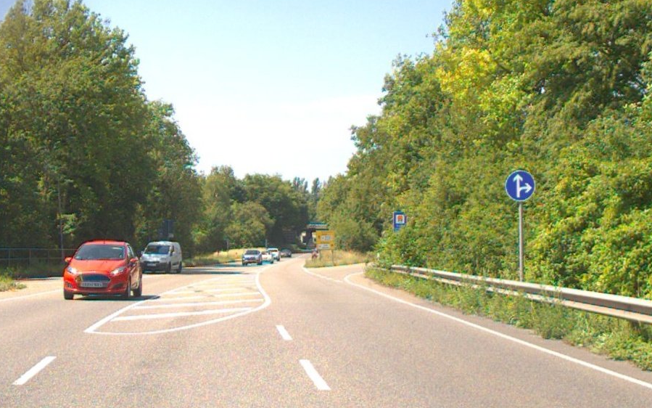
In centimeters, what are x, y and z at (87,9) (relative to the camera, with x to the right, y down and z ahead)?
(-1485, -1159, 7217)

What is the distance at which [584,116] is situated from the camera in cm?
3022

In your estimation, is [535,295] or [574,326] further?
[535,295]

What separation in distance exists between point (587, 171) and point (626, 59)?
574 centimetres

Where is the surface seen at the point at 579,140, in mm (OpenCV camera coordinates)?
(6044, -1439, 28955)

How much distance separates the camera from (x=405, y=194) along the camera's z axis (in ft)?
190

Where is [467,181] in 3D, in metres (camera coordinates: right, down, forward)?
(4.63, -0.72, 39.35)

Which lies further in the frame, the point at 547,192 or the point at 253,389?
the point at 547,192

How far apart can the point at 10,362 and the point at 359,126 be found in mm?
52041

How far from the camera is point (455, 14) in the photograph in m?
45.1

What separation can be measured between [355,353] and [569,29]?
18.3m

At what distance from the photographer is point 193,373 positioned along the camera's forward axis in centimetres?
1327

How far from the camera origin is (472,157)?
42225 millimetres

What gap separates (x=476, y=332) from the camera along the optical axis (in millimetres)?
19465

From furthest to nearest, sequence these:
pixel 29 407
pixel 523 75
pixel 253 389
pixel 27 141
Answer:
pixel 27 141
pixel 523 75
pixel 253 389
pixel 29 407

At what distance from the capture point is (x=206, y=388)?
11669 mm

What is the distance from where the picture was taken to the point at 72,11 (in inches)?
2753

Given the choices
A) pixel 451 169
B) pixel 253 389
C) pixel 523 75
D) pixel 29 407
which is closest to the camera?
pixel 29 407

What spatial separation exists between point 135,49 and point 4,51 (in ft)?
29.8

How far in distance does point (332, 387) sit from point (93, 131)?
207 feet

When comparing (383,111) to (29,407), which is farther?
(383,111)

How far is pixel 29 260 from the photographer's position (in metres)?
63.0

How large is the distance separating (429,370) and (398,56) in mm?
44572
